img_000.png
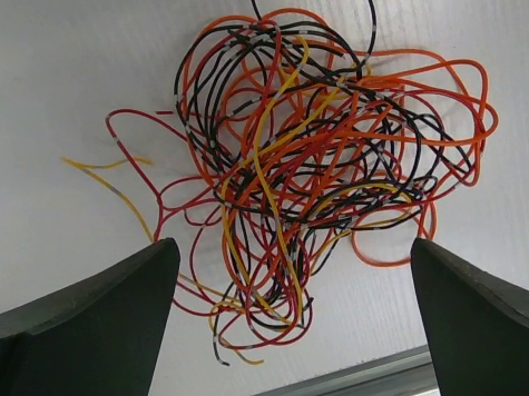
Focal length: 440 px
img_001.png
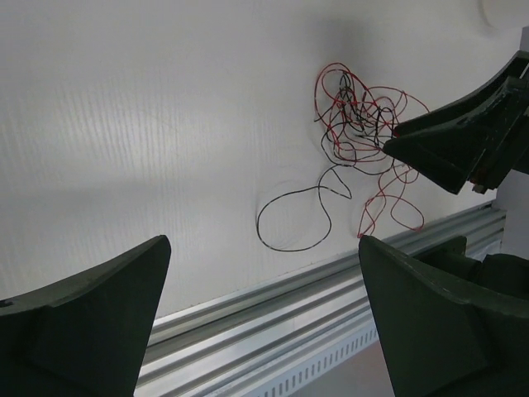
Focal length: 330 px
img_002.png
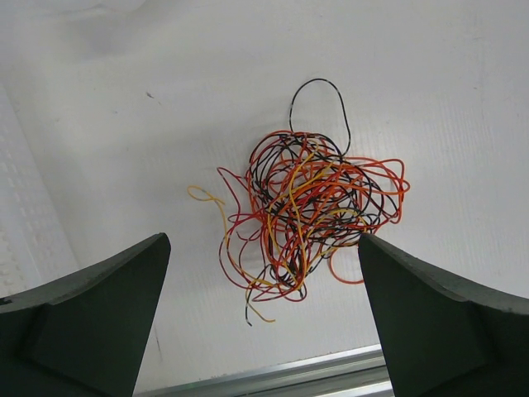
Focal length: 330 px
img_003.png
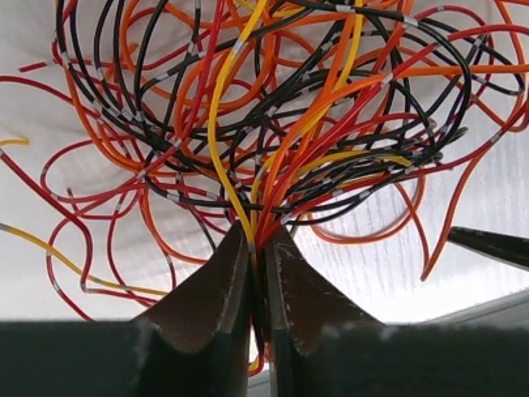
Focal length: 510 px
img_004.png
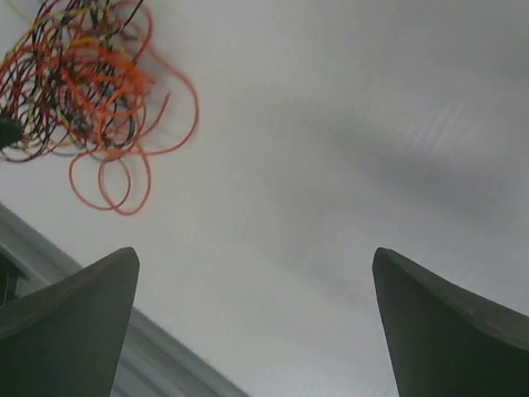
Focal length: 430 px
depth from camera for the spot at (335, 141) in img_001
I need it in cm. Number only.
37.0
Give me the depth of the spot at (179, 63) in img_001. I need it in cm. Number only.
25.3
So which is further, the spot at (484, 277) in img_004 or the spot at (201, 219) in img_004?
spot at (201, 219) in img_004
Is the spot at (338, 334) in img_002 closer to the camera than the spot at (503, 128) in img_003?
no
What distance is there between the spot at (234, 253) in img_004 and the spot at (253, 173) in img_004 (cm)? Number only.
5.5
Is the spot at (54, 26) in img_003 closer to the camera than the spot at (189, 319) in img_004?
yes
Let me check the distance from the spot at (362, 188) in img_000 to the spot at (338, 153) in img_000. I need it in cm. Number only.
2.2
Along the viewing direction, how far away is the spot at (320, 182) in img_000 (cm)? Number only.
19.9
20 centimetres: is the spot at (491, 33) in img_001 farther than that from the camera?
yes
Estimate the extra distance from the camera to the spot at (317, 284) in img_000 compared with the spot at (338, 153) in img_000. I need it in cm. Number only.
5.6
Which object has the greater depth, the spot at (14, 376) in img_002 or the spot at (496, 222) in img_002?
spot at (496, 222) in img_002
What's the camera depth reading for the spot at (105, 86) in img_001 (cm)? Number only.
22.7
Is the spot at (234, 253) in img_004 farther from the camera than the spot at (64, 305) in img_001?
yes
